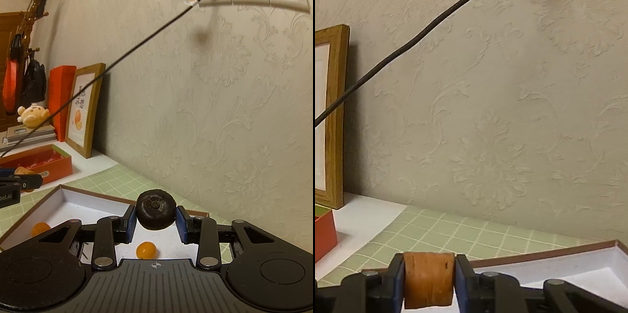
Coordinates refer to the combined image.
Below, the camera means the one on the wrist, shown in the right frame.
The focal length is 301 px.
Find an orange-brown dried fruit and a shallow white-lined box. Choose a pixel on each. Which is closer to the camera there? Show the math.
Orange-brown dried fruit: pixel (429, 279), depth ~ 13.0 cm
Shallow white-lined box: pixel (616, 271), depth ~ 33.8 cm
Comparison: 13.0 < 33.8
Closer to the camera: orange-brown dried fruit
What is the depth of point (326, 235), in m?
0.412
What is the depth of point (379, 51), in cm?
50.0
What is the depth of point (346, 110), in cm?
57.6
